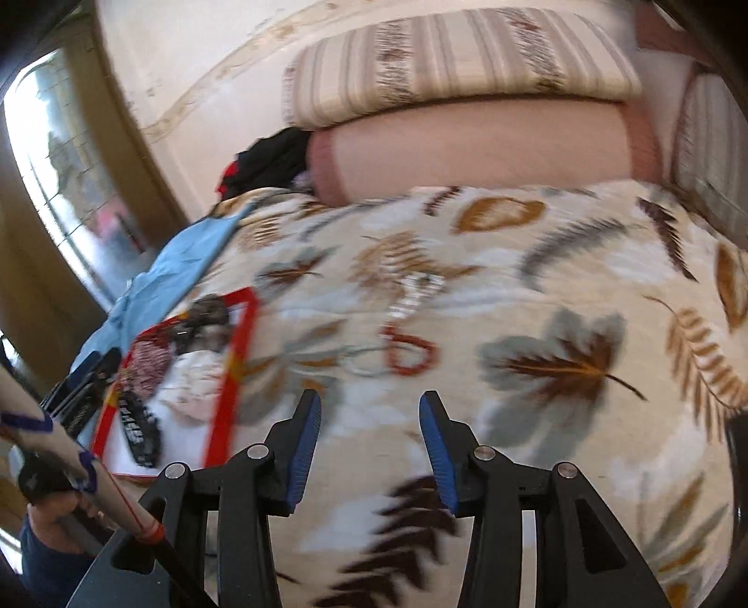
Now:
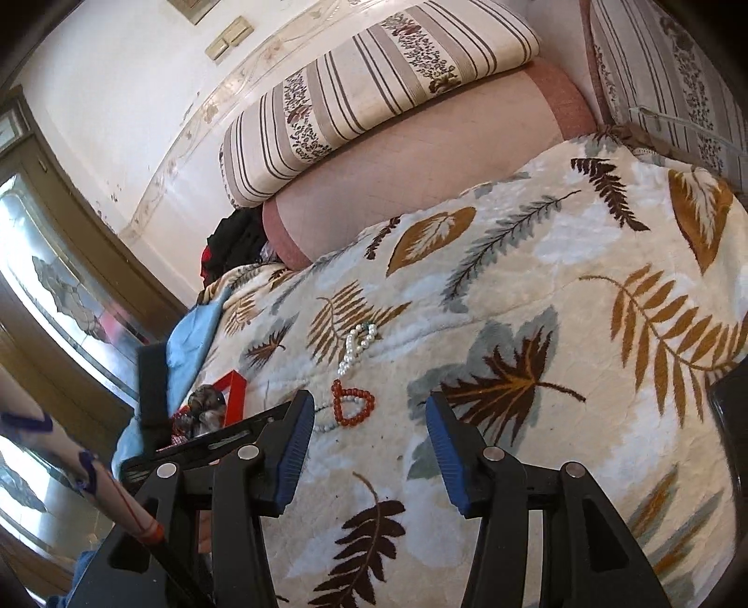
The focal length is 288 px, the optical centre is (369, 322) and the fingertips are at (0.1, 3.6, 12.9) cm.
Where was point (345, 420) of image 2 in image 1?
[397, 368]
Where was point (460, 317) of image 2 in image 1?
[536, 294]
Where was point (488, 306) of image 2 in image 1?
[563, 293]
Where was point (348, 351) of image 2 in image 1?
[407, 295]
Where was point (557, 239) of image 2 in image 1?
[626, 258]
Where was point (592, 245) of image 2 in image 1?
[655, 275]
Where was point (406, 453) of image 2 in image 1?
[476, 417]
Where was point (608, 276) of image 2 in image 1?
[667, 304]
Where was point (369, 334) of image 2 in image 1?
[433, 284]
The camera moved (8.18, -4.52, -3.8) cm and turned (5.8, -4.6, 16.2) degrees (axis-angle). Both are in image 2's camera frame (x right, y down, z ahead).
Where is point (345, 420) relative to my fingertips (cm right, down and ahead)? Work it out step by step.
Match in image 1: (397, 368)
Lens distortion: small
With the camera's turn undone = (397, 368) rotated by (-5.8, 4.6, -16.2) degrees = (437, 386)
Disparity in x = 437 - 345 = 92 px
Pixels from centre = 437 - 369 = 68 px
Depth = (focal length * move right - pixels from centre * move ahead) / disparity = (288 * 8.18 - 68 * (-3.8)) / 92 = (2355.84 - (-258.4)) / 92 = 2614.24 / 92 = 28.4 cm
Right of the camera ≈ -2.4 cm
Down from the camera ≈ 10.1 cm
Offset = (right, down, depth) - fingertips = (-2.4, 10.1, 28.4) - (0.1, 3.6, 12.9) = (-2.5, 6.5, 15.5) cm
If I closed now, would that point be between the fingertips? no
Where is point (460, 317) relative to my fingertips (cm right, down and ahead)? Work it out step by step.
Match in image 1: (536, 294)
Lens distortion: too large to triangulate
Estimated depth ≈ 27.5 cm
Right of the camera ≈ 9.1 cm
Down from the camera ≈ -0.6 cm
Offset = (right, down, depth) - fingertips = (9.1, -0.6, 27.5) - (0.1, 3.6, 12.9) = (9.0, -4.2, 14.6) cm
If I closed now, would that point be between the fingertips? no
